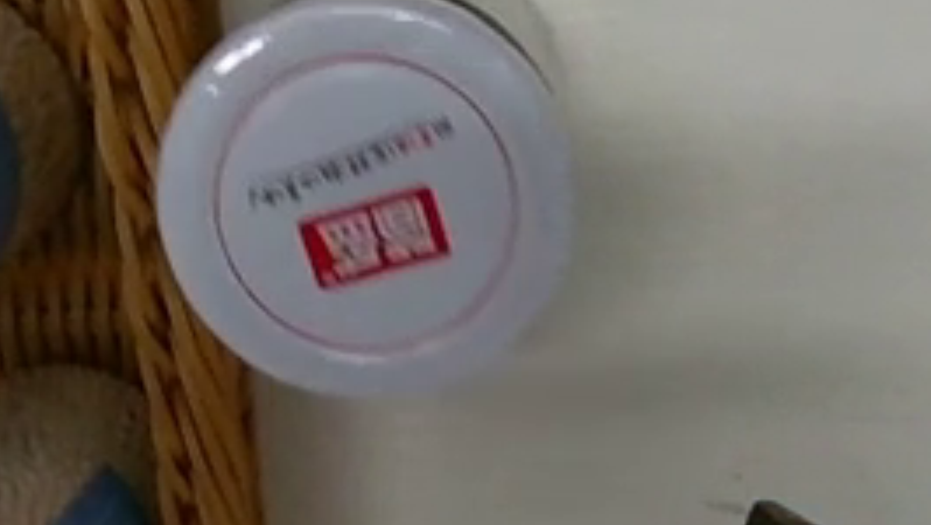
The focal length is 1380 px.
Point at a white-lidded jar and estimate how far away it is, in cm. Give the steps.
Location: (362, 173)
Edge pixels: (160, 181), (569, 151)
Size in pixels = √((569 - 160)² + (181 - 151)²) = 410 px
Physical size ≈ 6.0 cm
Distance = focal length × physical size / size in pixels = 1380 × 6.0 / 410 = 20.2 cm
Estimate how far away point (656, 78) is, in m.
0.282
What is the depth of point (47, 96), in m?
0.271
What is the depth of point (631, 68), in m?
0.281
